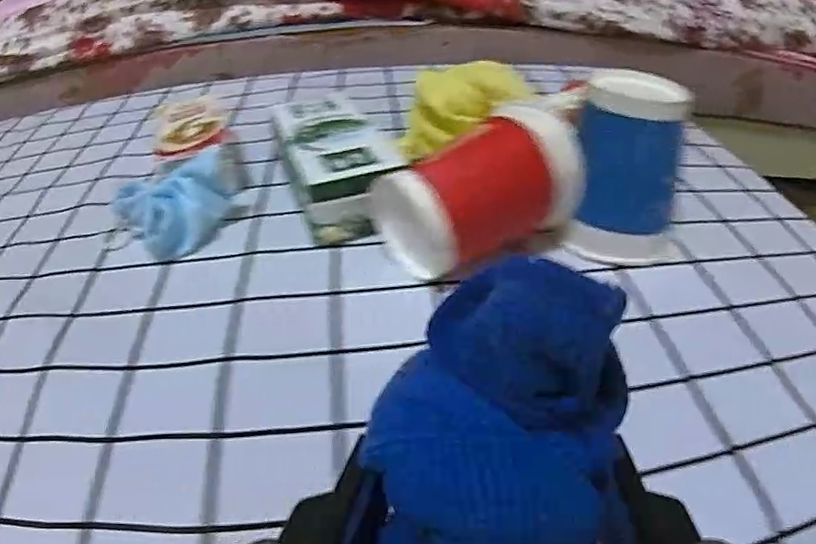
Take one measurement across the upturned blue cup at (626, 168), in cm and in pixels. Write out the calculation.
Physical size ≈ 4.5 cm
Edges: (583, 162), (676, 175)
Size in pixels = √((676 - 583)² + (175 - 162)²) = 94 px
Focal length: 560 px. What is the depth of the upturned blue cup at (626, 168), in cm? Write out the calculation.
Depth = focal length · physical size / size in pixels = 560 · 4.5 / 94 = 26.8 cm
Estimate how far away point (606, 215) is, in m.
0.261
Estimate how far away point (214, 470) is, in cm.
16.6
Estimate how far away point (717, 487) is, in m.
0.172
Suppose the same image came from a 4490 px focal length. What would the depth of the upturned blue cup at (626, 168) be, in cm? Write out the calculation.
Depth = focal length · physical size / size in pixels = 4490 · 4.5 / 94 = 214.9 cm
